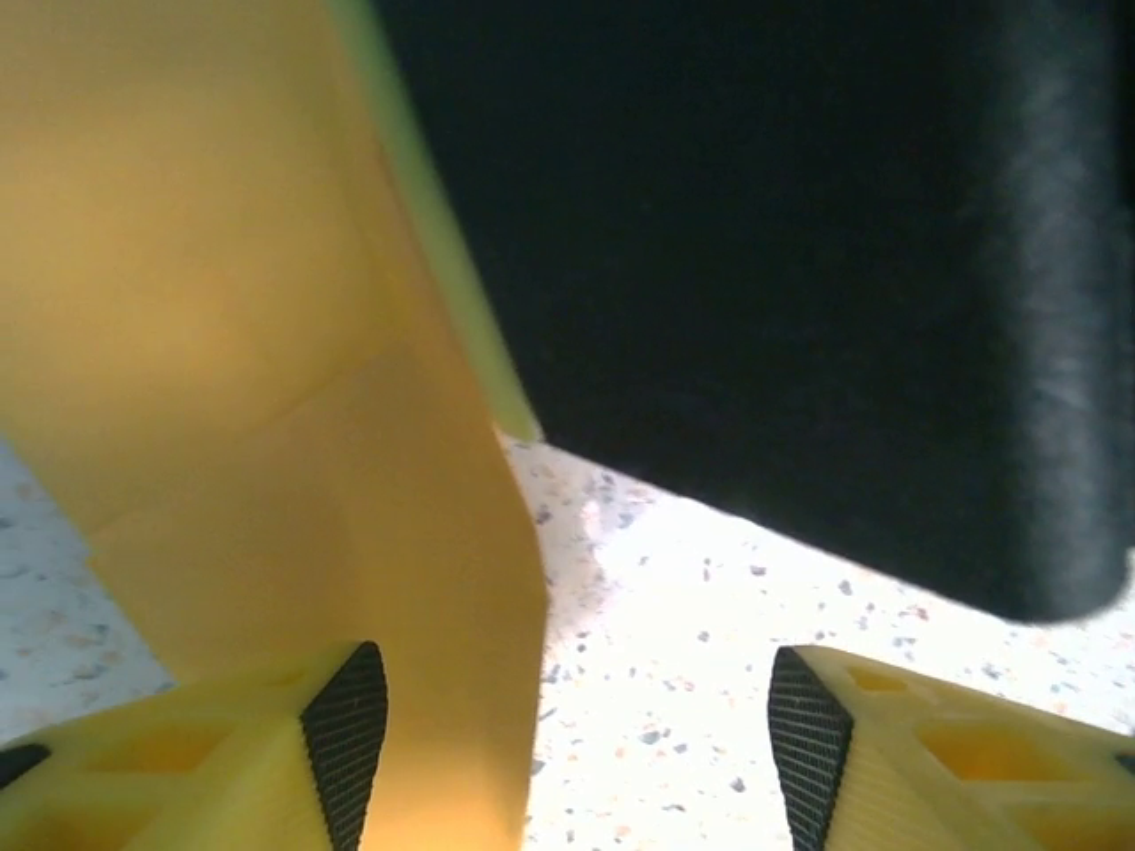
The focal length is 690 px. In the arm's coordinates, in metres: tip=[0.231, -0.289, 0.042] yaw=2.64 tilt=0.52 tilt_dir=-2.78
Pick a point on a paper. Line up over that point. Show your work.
Paper: pixel (266, 355)
Where the gripper would land: (515, 601)
Gap right in the picture ≈ -0.040 m
Gap up in the picture ≈ 0.043 m
Picture right, in the arm's axes = (cos(yaw), sin(yaw)) = (cos(2.64), sin(2.64)) = (-0.877, 0.481)
Picture up, in the arm's axes = (-sin(yaw), cos(yaw)) = (-0.481, -0.877)
Move = gap right × picture right + gap up × picture up = -0.040 × (-0.877, 0.481) + 0.043 × (-0.481, -0.877) = (0.014, -0.057) m
Target = tip + move = (0.231, -0.289) + (0.014, -0.057) = (0.245, -0.346) m
Length of the move = √(0.014² + (-0.057)²) = 0.059 m
Already lined up (within 0.02 m)? 0.059 ≥ 0.02, so no
